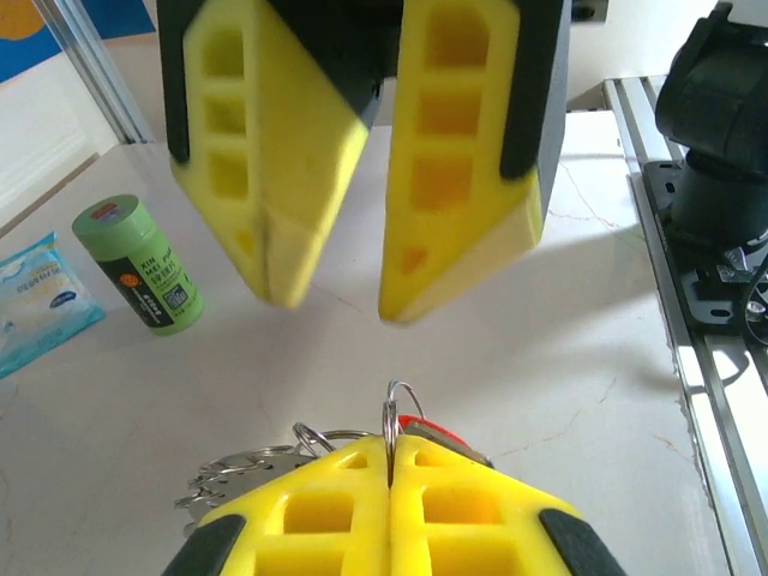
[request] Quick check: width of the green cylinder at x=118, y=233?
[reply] approximately 1.9 in
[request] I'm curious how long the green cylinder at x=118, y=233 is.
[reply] approximately 4.5 in
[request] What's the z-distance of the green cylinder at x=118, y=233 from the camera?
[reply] approximately 12.7 in
